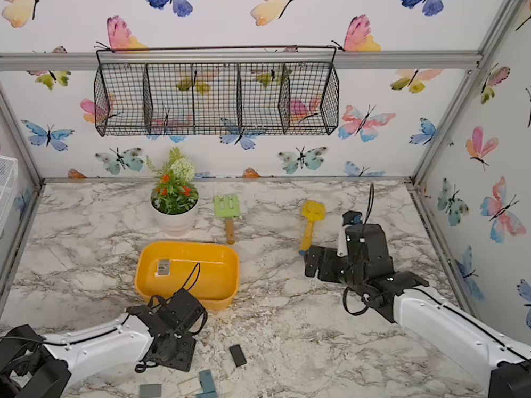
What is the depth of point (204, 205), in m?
1.176
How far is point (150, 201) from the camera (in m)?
1.043
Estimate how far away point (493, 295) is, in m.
0.985
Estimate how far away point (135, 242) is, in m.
1.092
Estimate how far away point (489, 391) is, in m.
0.463
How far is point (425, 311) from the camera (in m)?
0.571
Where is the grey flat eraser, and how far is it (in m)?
(144, 389), 0.843 m
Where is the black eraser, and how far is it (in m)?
(235, 350), 0.893 m
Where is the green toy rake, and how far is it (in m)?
(229, 208), 1.165 m
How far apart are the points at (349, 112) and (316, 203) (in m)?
0.267
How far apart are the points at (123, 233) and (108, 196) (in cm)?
15.1
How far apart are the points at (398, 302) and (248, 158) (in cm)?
70.5
